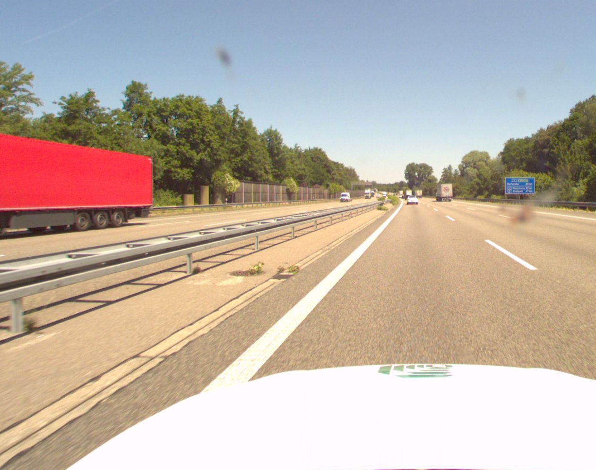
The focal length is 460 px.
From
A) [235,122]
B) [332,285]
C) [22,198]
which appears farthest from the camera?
[235,122]

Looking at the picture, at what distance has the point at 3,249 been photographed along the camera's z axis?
16786mm

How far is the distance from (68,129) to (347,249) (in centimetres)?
4210

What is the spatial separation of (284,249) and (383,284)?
638cm

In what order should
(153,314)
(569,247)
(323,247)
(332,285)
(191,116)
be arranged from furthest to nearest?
1. (191,116)
2. (323,247)
3. (569,247)
4. (332,285)
5. (153,314)

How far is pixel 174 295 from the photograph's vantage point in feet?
26.2

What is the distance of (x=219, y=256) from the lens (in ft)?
40.6

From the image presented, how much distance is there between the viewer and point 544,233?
15.2 metres

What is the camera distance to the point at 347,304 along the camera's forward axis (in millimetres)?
6588

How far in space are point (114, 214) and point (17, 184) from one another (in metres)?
6.19

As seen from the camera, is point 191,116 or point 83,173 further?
point 191,116

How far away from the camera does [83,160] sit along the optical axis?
24815 millimetres

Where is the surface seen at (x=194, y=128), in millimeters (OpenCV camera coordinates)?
(-11305, -12417, 56812)

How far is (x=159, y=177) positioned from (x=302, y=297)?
25714 mm

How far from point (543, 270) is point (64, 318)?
7.65 metres

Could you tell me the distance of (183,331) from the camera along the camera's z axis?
5937mm

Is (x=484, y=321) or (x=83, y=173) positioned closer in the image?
(x=484, y=321)

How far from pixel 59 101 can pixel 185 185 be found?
1645cm

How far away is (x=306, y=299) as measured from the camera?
23.3 feet

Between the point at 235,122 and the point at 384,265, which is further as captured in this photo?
the point at 235,122

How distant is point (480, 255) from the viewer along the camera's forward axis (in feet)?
35.0

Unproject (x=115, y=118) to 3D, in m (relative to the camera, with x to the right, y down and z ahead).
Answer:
(-19.51, -13.09, 56.82)

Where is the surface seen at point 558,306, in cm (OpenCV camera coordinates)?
(340, 97, 547)
